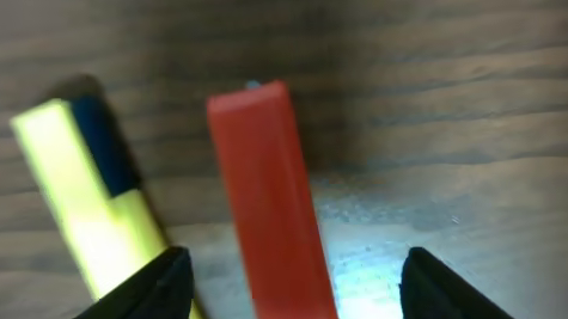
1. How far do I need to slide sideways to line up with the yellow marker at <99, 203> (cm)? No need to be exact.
left: 6
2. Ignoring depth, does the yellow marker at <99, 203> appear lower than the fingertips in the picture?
no
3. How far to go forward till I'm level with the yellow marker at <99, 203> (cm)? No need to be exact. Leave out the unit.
2
